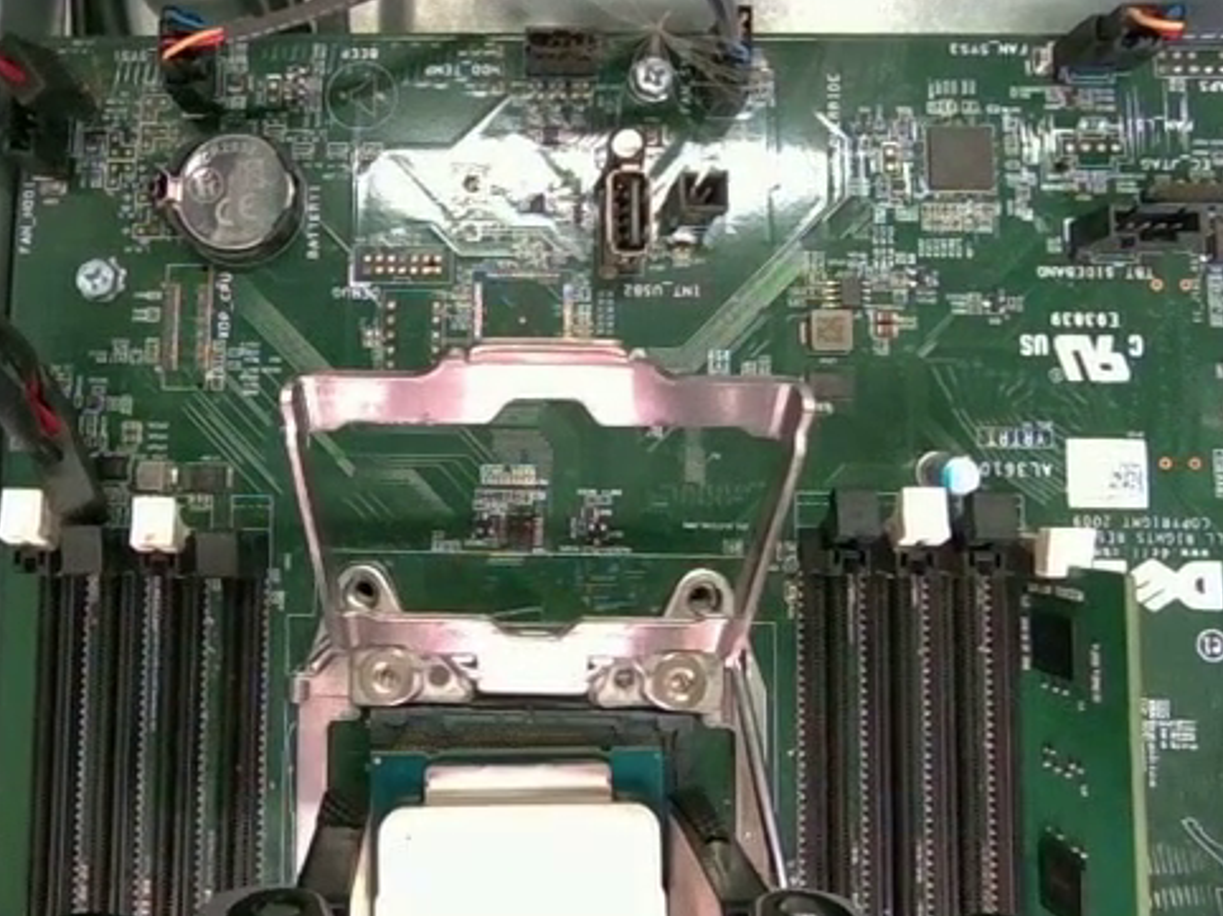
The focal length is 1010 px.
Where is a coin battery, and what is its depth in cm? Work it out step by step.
Pixel: (237, 191)
Edge pixels: (188, 150), (283, 245)
Size in pixels = sqrt((283 - 188)^2 + (245 - 150)^2) = 134 px
Physical size: about 2.3 cm
Depth = focal length * physical size / size in pixels = 1010 * 2.3 / 134 = 17.3 cm
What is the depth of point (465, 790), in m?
0.15
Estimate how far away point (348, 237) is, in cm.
17.2
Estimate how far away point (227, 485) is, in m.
0.17
